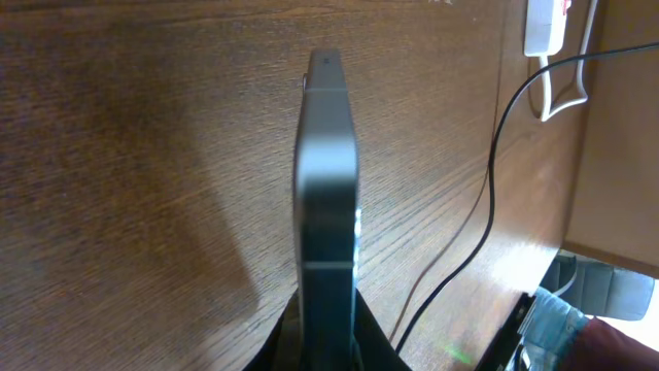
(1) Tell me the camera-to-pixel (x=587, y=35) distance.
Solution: The camera is 54.8 cm from pixel (x=587, y=35).
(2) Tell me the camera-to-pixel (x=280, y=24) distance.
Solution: The camera is 14.9 cm from pixel (x=280, y=24).
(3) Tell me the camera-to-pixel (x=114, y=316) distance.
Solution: The camera is 12.3 cm from pixel (x=114, y=316).
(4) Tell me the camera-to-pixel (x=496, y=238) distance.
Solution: The camera is 42.4 cm from pixel (x=496, y=238).
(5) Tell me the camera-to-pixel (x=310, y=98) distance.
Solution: The camera is 7.2 cm from pixel (x=310, y=98).
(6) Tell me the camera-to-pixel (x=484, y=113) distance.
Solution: The camera is 32.2 cm from pixel (x=484, y=113).
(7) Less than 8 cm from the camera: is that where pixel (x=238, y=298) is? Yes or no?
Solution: no
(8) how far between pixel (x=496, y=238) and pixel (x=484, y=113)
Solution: Roughly 18.2 cm in a straight line.
